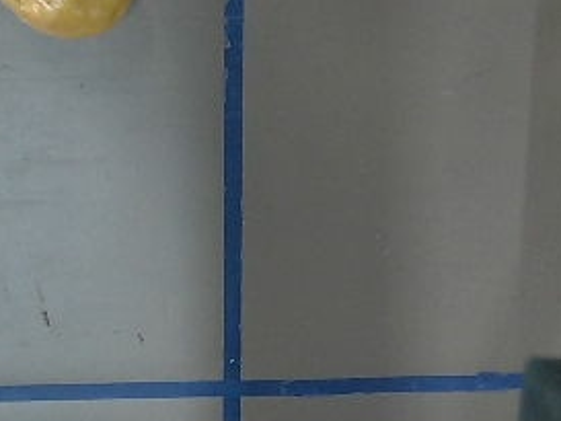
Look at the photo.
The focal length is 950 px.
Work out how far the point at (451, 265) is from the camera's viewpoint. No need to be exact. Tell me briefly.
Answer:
Somewhere near 21 in.
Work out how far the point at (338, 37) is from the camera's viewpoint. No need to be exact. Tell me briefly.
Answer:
Somewhere near 19 in.
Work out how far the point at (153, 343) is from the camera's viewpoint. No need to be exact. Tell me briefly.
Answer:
Somewhere near 20 in.
